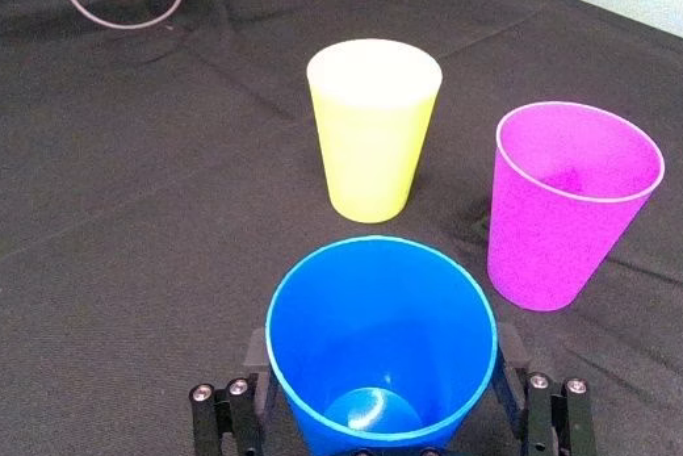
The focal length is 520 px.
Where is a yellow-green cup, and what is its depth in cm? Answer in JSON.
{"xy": [372, 129], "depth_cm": 23.2}
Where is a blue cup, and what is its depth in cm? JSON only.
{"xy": [378, 341], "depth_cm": 18.8}
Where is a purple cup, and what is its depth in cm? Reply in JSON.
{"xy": [569, 200], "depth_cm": 18.5}
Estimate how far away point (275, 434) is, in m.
0.195
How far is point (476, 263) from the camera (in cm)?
26.7
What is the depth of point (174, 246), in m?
0.272
